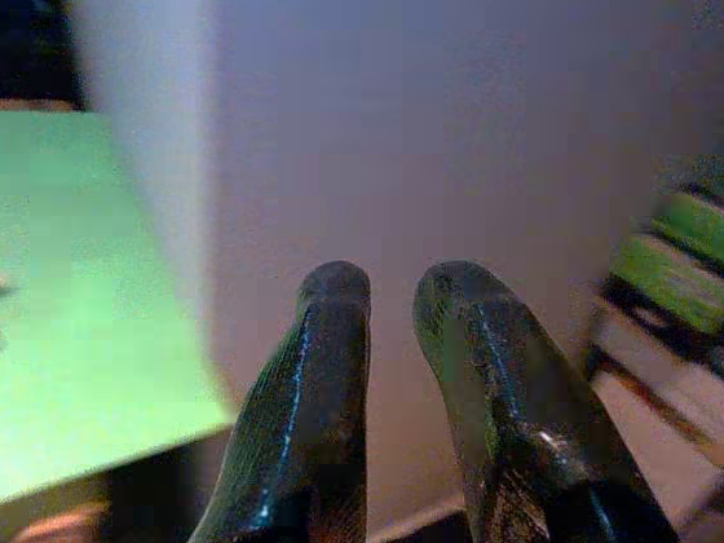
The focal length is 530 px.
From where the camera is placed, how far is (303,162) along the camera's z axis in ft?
1.007

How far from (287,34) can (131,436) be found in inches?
10.48

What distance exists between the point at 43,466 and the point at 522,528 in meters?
0.338

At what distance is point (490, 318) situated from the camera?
0.073 m

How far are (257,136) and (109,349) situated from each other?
0.216 m

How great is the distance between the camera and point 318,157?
30.9cm

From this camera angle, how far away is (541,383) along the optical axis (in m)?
0.063

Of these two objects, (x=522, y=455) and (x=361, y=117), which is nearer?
(x=522, y=455)

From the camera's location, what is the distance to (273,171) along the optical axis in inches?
11.92

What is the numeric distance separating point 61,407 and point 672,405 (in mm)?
642

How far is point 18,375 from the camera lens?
0.359m

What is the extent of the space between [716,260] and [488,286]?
1.918 ft

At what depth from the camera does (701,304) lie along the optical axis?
1.870 ft

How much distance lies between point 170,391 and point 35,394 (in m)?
0.086

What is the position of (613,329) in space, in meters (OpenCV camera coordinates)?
(0.318, 0.073, 0.663)

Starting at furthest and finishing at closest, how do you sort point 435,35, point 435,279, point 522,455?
point 435,35, point 435,279, point 522,455

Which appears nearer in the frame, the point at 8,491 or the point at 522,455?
the point at 522,455

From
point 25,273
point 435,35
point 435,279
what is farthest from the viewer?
point 25,273

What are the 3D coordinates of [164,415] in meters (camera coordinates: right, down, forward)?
(-0.135, 0.098, 0.357)

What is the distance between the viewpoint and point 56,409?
13.57 inches

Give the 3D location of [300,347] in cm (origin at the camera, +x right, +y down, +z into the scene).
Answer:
(-0.8, 1.0, 7.0)

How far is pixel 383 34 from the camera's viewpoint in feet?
0.906
